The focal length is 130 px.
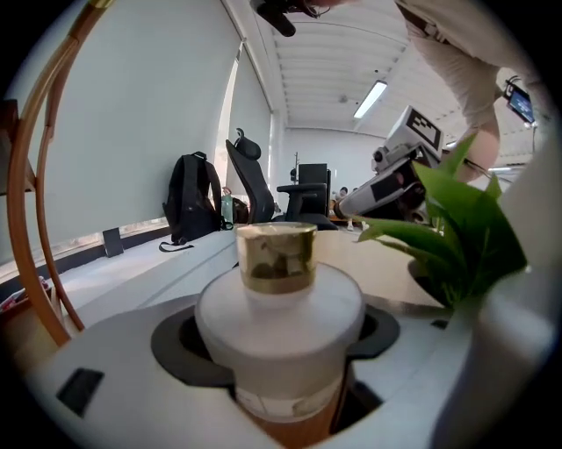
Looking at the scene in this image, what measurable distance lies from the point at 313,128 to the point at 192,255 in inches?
174.74

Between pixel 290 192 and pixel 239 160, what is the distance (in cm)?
46.4

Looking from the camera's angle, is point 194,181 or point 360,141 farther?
point 360,141

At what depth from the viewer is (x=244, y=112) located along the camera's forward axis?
1356mm

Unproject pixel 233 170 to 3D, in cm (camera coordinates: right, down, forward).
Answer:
(-49.2, -54.6, 123.7)

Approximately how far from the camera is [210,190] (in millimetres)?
890

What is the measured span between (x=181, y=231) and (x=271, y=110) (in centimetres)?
340.2

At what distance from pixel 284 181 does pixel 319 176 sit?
2243 mm

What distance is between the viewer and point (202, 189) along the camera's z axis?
2.509 feet

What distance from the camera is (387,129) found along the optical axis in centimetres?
291.5

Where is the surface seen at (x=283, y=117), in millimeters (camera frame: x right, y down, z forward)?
(34, -2766, 2880)

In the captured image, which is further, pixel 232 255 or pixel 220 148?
pixel 220 148

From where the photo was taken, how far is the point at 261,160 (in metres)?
2.277

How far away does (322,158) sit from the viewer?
3.548 m

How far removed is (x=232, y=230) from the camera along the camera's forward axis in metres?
0.933

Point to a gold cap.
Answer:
(277,254)

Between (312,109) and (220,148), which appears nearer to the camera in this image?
(220,148)

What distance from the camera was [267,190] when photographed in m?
1.160
